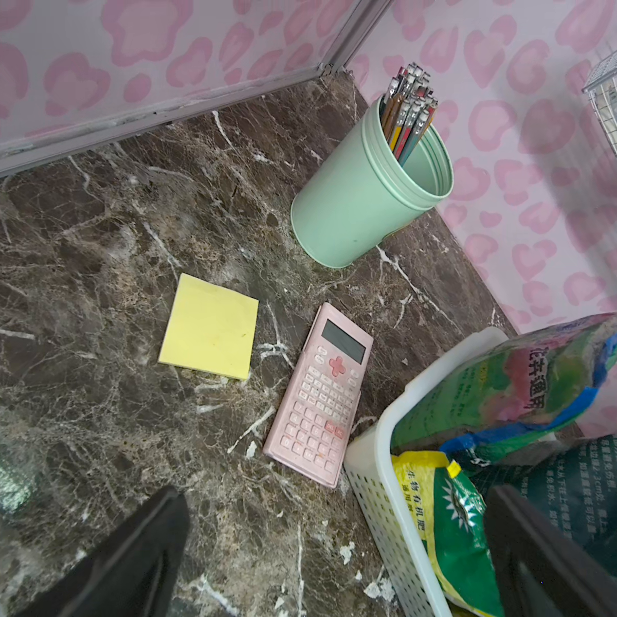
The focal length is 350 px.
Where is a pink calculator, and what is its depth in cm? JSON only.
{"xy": [319, 396], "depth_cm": 34.5}
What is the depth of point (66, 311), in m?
0.257
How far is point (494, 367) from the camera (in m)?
0.290
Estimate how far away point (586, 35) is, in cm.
44.9
